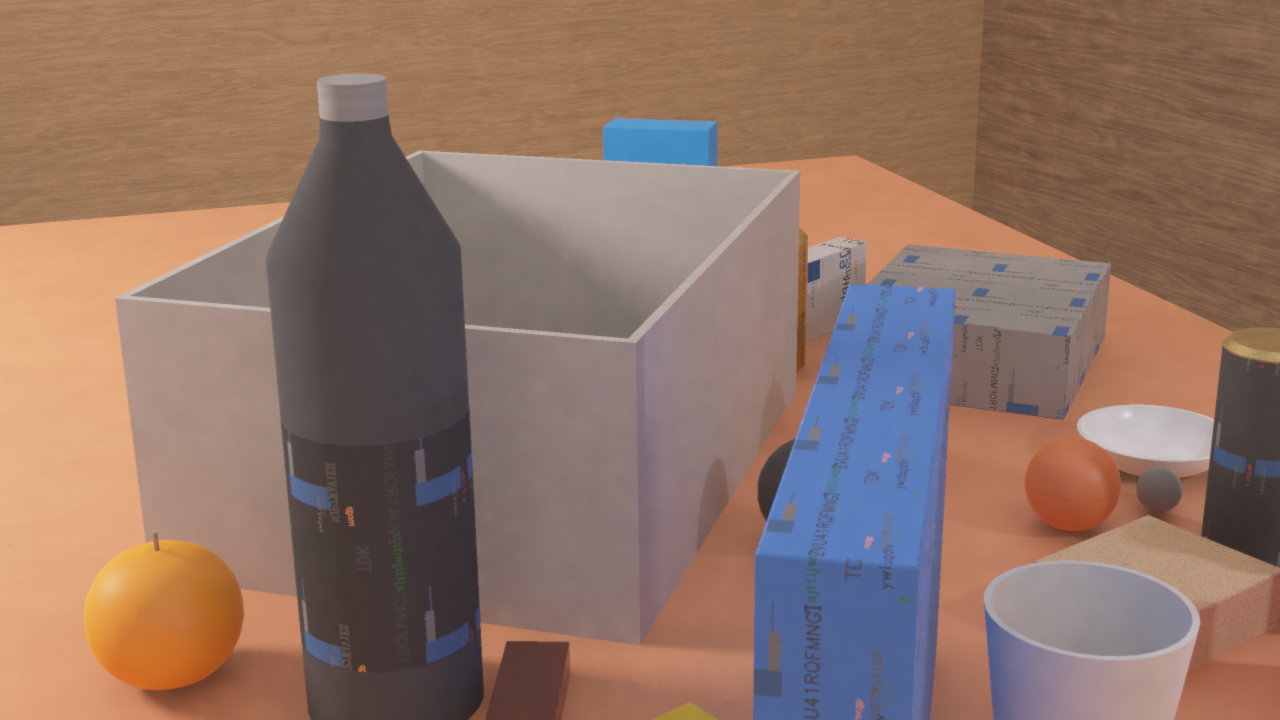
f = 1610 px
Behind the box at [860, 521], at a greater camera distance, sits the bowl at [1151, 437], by 0.58 m.
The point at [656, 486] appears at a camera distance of 0.86 m.
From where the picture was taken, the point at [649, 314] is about 1.23 m away.
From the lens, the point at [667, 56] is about 3.93 m away.
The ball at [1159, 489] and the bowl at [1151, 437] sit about 0.12 m from each other.
